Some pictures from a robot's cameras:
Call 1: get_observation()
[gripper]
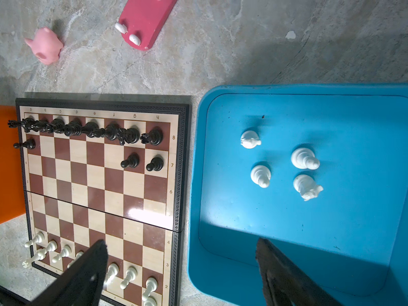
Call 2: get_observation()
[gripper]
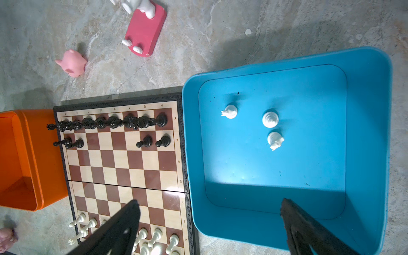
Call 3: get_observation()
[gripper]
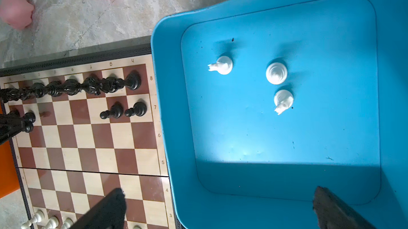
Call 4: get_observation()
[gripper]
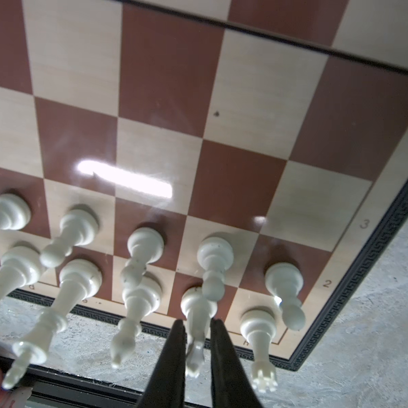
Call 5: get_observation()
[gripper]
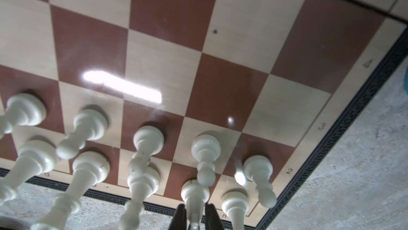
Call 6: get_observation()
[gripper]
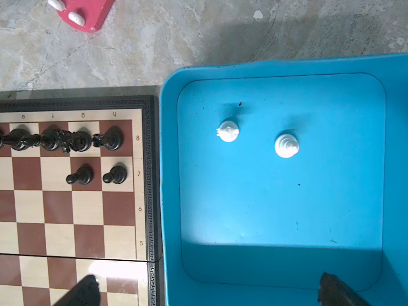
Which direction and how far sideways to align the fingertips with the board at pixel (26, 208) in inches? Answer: Left: 7.0 inches
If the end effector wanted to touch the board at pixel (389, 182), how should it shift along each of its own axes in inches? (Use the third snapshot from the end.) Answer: Right: 2.7 inches, then up: 2.2 inches, then forward: 0.5 inches
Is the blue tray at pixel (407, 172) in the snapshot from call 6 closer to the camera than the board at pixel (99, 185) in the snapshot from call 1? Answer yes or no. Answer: Yes
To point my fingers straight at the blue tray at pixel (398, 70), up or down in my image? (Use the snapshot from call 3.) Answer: Up
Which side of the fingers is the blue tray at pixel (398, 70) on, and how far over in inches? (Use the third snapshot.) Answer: Right: 5.1 inches
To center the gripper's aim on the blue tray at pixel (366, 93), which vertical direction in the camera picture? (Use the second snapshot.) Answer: Up
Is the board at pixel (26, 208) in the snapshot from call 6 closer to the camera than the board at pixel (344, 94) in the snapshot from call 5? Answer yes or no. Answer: No
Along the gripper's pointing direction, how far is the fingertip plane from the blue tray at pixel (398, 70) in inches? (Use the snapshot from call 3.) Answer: 2.6 inches
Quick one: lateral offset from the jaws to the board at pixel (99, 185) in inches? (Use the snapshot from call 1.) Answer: Left: 4.4 inches
